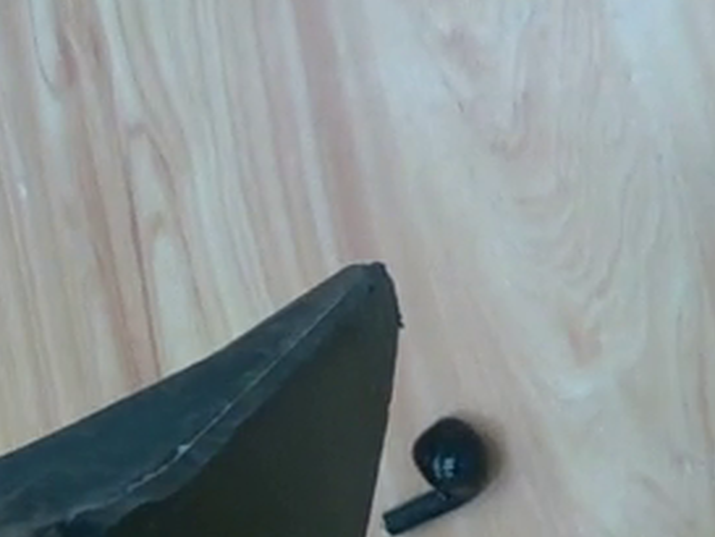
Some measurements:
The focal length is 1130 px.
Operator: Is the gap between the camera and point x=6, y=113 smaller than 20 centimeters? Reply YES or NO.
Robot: NO
